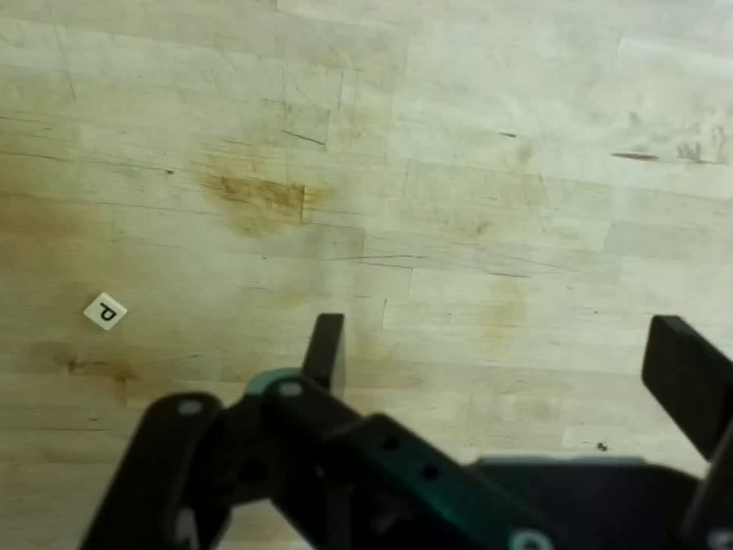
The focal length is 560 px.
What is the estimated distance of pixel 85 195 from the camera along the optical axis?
1.087 feet

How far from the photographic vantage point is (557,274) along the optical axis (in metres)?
0.38

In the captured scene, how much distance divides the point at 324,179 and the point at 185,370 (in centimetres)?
15.9

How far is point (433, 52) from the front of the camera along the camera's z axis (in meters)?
0.32

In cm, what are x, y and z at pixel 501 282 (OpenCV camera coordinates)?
(9.2, 0.5, 38.0)

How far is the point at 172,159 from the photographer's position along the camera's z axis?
0.33 m

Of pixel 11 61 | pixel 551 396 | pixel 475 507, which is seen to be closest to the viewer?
pixel 475 507

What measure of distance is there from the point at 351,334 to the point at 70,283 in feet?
0.58

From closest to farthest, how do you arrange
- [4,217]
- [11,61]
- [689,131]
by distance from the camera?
[11,61] → [4,217] → [689,131]

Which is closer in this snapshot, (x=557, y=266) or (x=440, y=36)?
(x=440, y=36)

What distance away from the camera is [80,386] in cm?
37.4

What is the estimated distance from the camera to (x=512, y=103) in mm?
337

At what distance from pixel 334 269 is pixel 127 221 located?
126mm

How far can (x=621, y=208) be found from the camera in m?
0.37

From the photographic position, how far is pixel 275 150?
1.092ft

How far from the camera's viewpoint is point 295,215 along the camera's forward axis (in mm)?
348

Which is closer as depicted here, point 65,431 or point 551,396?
point 65,431

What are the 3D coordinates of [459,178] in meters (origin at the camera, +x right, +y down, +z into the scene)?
(0.059, -0.061, 0.350)

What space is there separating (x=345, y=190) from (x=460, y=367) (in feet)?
0.50

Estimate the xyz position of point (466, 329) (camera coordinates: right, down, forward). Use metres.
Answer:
(0.071, 0.038, 0.390)

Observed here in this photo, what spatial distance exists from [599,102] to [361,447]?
0.32 m

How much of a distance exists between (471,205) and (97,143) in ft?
0.73

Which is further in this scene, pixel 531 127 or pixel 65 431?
pixel 65 431
